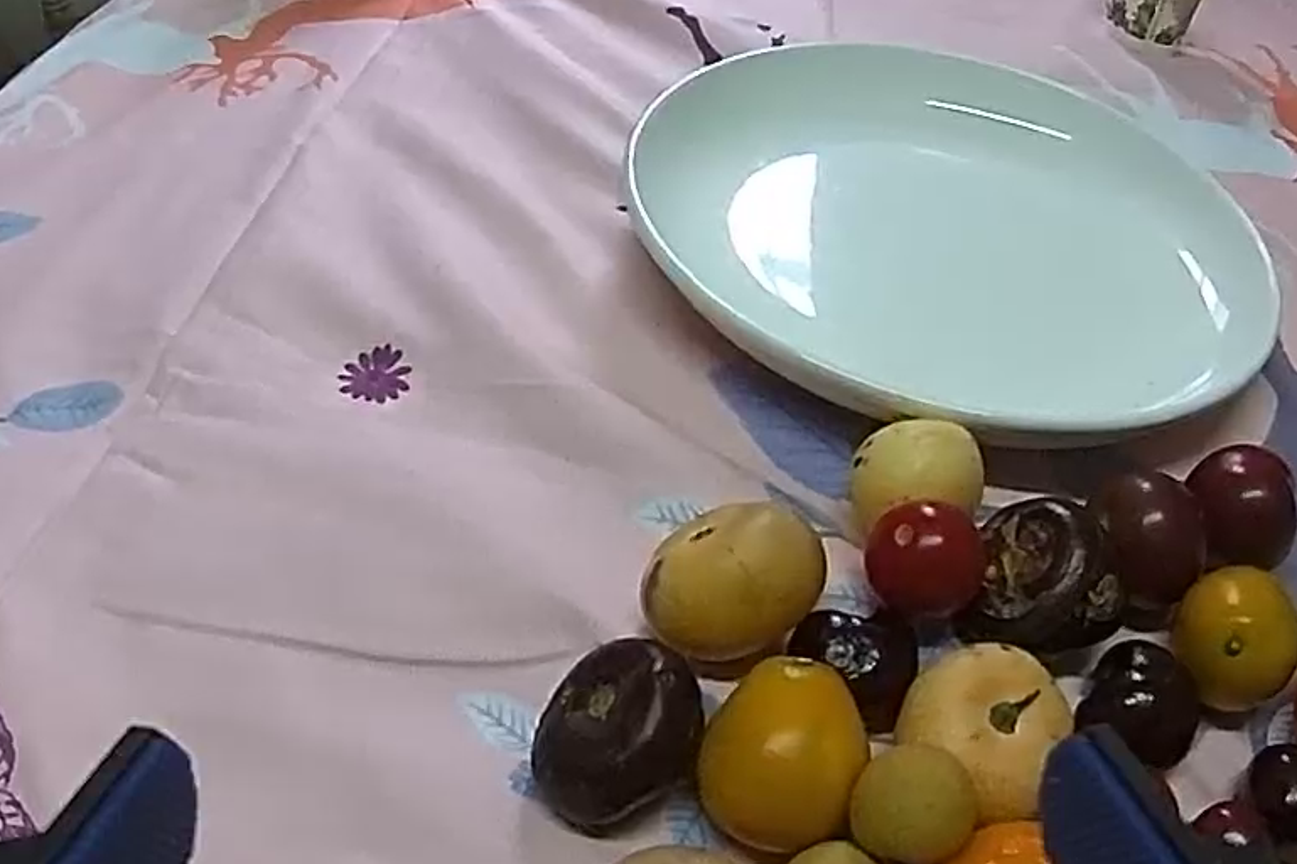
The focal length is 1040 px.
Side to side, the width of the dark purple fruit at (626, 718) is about 4.3 cm.
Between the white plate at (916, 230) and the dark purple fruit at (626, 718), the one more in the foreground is the dark purple fruit.
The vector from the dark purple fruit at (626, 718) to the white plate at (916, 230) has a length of 25.5 cm.
